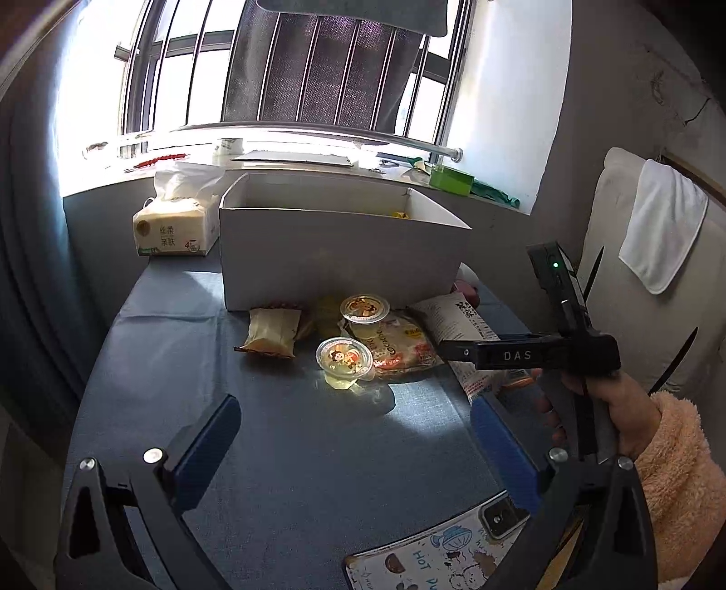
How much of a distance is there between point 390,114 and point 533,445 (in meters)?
1.04

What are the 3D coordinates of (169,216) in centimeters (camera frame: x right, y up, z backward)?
(-27.9, 14.5, -32.7)

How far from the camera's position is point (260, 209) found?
0.23 metres

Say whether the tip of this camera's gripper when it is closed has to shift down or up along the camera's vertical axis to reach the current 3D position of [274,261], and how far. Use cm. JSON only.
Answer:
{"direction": "up", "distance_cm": 8.8}

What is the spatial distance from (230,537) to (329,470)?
3.45 inches

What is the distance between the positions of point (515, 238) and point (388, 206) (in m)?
0.45

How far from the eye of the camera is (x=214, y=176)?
14.63 inches

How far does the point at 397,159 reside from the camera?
992mm

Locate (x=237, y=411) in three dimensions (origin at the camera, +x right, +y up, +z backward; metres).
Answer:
(-0.049, -0.039, -0.102)

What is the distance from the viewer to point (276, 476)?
164 millimetres

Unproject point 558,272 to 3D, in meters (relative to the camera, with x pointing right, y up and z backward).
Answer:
(0.154, 0.032, -0.172)

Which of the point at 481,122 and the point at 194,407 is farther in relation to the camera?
the point at 481,122

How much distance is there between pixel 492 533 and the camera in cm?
13.4

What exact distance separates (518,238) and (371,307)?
2.113 feet

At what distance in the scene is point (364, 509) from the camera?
6.15 inches

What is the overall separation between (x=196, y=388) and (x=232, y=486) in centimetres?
9.4

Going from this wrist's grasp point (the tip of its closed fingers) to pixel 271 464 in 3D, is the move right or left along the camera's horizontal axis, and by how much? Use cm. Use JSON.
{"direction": "left", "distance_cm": 6.1}

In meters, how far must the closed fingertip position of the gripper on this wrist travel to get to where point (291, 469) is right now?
0.10

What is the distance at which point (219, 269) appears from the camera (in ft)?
1.17

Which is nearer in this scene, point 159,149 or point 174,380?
point 174,380

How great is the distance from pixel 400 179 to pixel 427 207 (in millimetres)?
184

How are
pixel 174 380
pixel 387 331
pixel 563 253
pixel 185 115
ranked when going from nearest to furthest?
pixel 563 253 < pixel 174 380 < pixel 387 331 < pixel 185 115

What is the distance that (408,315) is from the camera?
1.118 ft

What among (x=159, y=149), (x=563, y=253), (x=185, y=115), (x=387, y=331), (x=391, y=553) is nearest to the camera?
(x=391, y=553)

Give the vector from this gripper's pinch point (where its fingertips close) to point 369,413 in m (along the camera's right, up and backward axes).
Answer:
(0.010, -0.048, -0.093)

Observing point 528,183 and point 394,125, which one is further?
point 394,125

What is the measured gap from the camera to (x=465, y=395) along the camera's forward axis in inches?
10.11
